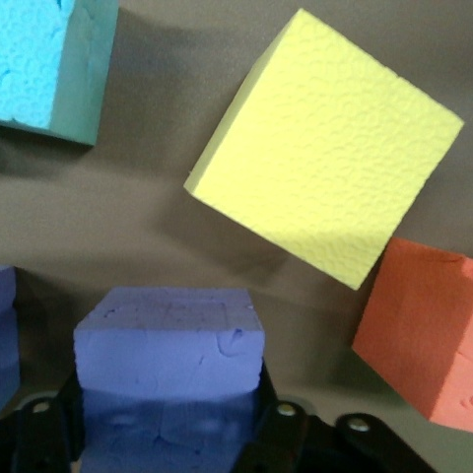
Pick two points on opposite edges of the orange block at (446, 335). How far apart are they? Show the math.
Actual size ≈ 5.8 cm
Opposite edges: (425, 416), (467, 258)
Size in the image = √((467 − 425)² + (416 − 258)²) = 163 px
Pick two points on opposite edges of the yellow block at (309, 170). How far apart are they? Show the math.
Actual size ≈ 5.8 cm
Opposite edges: (266, 238), (379, 63)
Size in the image = √((379 − 266)² + (238 − 63)²) = 208 px
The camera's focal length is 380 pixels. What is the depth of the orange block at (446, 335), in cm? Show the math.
Depth = focal length × actual size / size in the image = 380 × 5.8 / 163 = 13.5 cm
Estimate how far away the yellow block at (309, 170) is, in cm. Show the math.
Depth = focal length × actual size / size in the image = 380 × 5.8 / 208 = 10.6 cm
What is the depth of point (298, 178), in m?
0.11
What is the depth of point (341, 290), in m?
0.18
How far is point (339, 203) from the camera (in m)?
0.11
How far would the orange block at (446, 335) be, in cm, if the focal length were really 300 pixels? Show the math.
Depth = focal length × actual size / size in the image = 300 × 5.8 / 163 = 10.7 cm
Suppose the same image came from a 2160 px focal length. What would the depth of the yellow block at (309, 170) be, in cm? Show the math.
Depth = focal length × actual size / size in the image = 2160 × 5.8 / 208 = 60.2 cm
